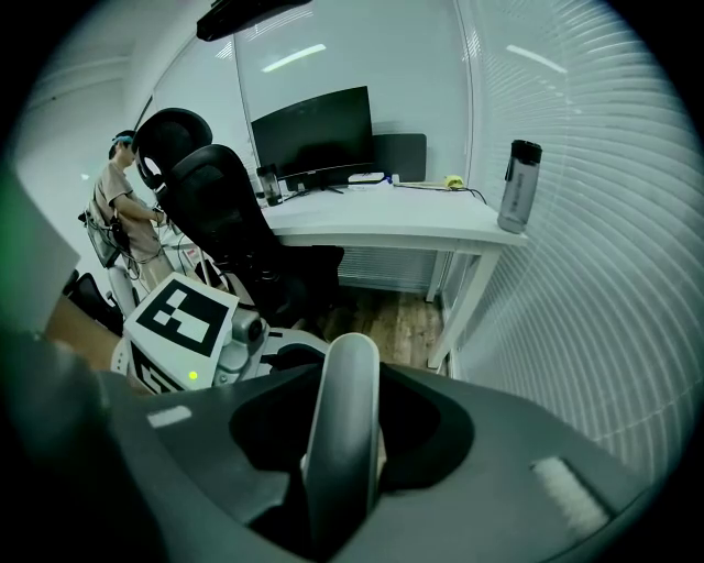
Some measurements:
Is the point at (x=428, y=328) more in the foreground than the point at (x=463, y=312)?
no

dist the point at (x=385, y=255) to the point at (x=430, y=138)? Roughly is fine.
The distance from the point at (x=385, y=255) to the point at (x=430, y=138) is 76 centimeters.

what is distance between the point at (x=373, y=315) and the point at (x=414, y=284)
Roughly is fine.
The segment joining the point at (x=373, y=315) and the point at (x=414, y=284) has a length of 40 centimeters.

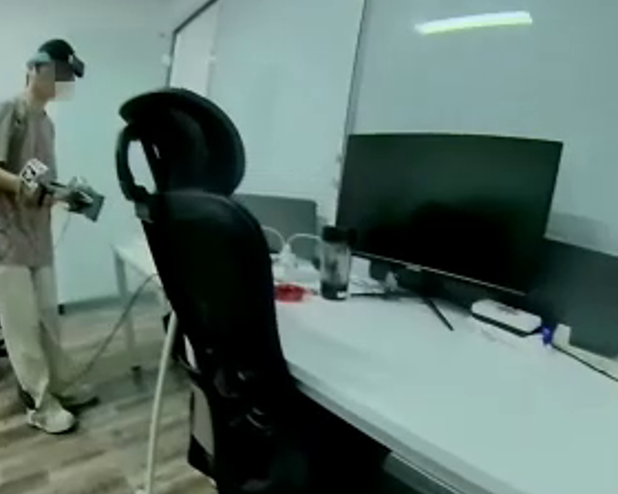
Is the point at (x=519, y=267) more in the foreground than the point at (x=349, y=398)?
no

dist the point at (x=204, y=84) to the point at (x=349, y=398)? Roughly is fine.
The distance from the point at (x=204, y=84) to the point at (x=349, y=398) is 241 centimeters.

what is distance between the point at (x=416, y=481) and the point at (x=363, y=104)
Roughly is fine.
The segment joining the point at (x=416, y=481) and the point at (x=363, y=104) has a length of 145 centimeters.

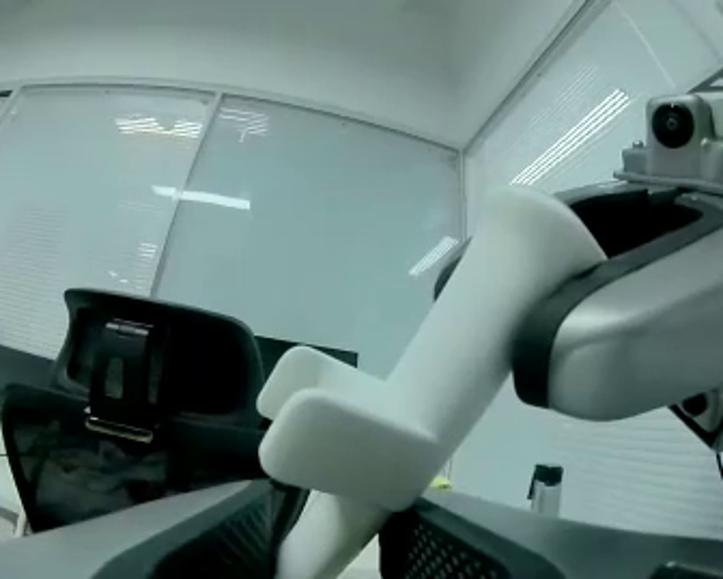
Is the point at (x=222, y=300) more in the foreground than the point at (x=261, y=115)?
yes

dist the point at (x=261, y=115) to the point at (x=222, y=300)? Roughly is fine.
The distance from the point at (x=261, y=115) to the point at (x=222, y=300) is 93 centimeters.

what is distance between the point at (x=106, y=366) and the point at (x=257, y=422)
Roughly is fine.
The segment joining the point at (x=106, y=366) and the point at (x=257, y=422) has a length of 22 centimeters.

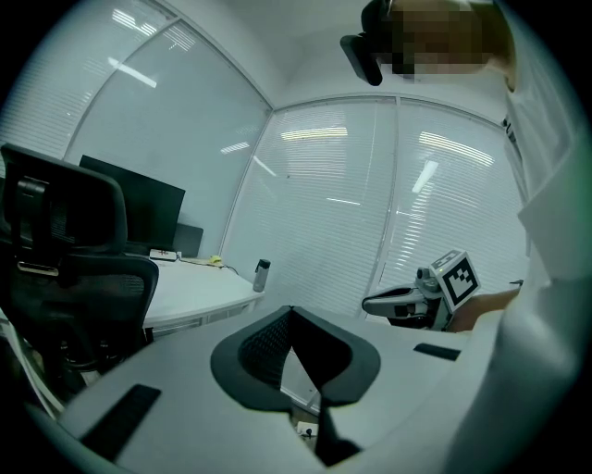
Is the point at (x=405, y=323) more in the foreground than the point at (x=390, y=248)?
yes

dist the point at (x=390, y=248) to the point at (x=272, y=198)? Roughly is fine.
The distance from the point at (x=390, y=248) to the point at (x=272, y=198) is 83 centimeters.

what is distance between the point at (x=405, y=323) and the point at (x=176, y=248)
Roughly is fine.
The segment joining the point at (x=405, y=323) and the point at (x=176, y=248) has a length of 119 centimeters.

